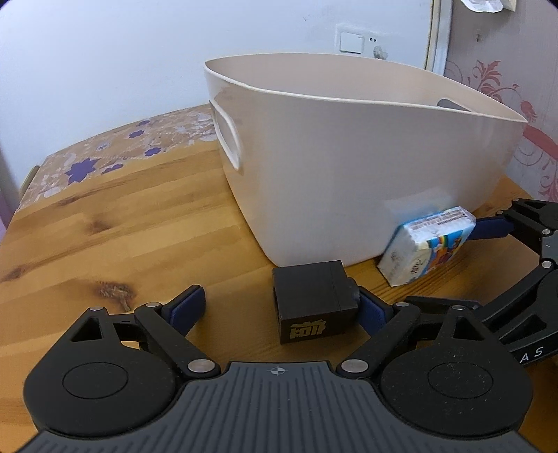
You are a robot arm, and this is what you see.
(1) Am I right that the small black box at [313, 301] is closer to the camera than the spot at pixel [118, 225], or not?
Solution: yes
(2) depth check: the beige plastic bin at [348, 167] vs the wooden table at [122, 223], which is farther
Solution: wooden table
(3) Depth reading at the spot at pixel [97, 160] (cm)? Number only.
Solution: 31.3
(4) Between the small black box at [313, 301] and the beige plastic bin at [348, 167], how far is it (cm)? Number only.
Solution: 6.4
